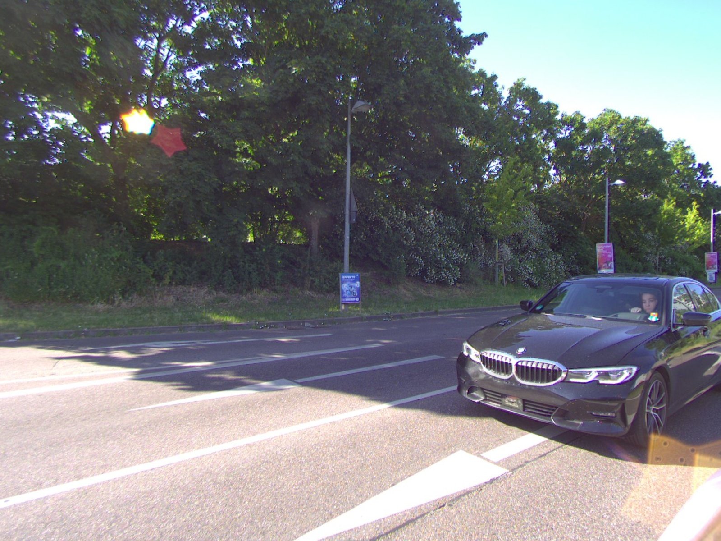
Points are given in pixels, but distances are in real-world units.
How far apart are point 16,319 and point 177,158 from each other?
17.3ft

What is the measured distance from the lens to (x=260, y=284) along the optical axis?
15270 mm

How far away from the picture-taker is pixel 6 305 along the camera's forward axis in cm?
1079

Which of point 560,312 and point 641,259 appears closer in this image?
point 560,312

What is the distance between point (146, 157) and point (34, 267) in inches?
164

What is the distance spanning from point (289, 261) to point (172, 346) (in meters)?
8.82

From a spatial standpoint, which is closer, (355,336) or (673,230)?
(355,336)

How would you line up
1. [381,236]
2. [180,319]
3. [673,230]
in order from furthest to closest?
[673,230], [381,236], [180,319]

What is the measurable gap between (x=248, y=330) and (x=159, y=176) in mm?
5345

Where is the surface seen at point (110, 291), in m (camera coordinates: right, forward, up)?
(-6.81, 12.10, -0.56)

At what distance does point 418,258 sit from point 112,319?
12.9 meters

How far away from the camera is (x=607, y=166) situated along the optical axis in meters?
33.3

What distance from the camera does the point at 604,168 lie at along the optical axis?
28627 mm

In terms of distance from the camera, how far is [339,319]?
40.9 feet

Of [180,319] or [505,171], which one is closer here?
[180,319]

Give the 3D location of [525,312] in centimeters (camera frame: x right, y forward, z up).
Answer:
(196, 534, -48)

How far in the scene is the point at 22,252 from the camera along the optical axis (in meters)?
13.1

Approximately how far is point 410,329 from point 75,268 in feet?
30.1

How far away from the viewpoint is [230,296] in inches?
547

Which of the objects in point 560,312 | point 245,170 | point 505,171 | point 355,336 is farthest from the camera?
point 505,171

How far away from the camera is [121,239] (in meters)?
13.5

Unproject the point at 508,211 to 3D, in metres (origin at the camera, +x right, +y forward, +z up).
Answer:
(7.12, 21.62, 2.72)

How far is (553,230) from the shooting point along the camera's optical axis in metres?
29.8
